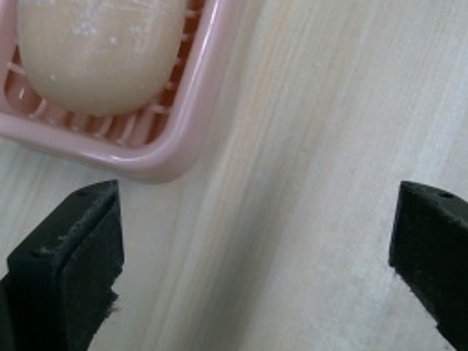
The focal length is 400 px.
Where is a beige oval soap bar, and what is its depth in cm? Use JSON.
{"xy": [101, 8], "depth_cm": 12.4}
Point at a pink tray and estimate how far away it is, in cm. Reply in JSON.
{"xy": [143, 143], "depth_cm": 14.7}
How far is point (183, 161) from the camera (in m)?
0.146
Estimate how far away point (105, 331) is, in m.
0.162
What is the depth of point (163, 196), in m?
0.164
